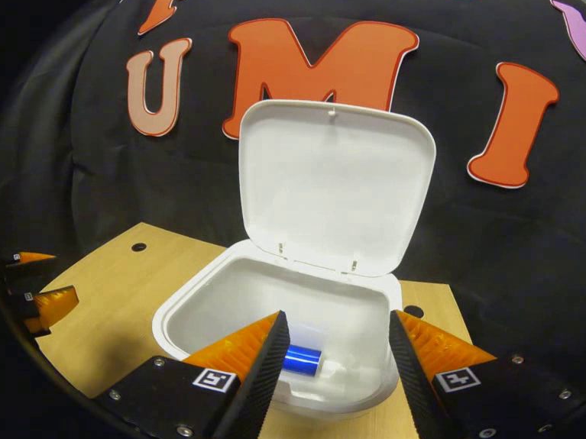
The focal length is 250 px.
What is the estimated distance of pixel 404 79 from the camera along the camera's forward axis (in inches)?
12.69

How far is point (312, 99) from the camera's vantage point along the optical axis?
0.395 m

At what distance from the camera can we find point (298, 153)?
0.766 feet

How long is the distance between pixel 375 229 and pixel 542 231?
0.543 metres

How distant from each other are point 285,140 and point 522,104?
17.75 inches

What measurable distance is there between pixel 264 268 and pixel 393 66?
1.357 ft

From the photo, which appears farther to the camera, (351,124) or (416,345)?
(351,124)

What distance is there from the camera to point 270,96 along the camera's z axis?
0.413 metres

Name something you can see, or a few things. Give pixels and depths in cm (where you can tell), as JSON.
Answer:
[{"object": "blue pop can", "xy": [302, 359]}, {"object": "bin", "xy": [205, 311], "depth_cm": 24.9}]

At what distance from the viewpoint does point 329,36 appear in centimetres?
31.0

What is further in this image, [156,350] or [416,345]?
[156,350]

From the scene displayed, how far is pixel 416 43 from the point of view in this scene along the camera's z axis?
10.65 inches

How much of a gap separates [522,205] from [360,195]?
46.4 cm

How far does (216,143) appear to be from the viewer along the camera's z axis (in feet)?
1.707

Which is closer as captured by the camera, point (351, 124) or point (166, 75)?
point (351, 124)

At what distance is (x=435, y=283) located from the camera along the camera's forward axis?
0.589 metres

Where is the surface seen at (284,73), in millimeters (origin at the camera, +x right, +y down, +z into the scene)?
(-28, -301, 377)

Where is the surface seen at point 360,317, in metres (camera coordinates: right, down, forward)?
(0.083, 0.145, 0.286)
